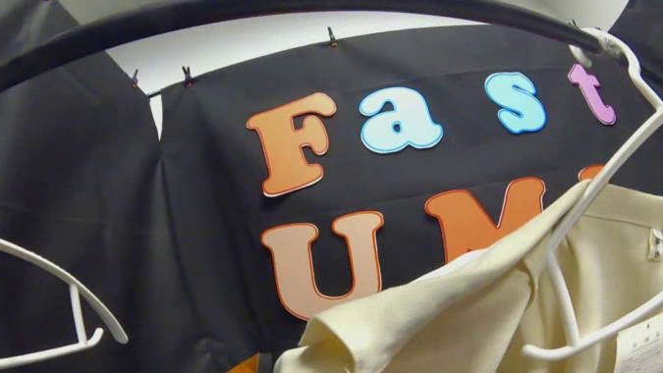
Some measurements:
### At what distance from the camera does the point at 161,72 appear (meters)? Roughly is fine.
1.19

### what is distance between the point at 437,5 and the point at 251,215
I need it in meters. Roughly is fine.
0.78

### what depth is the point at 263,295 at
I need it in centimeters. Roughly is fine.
78

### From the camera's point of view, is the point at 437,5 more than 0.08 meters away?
yes

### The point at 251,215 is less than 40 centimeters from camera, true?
no

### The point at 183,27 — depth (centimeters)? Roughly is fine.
10

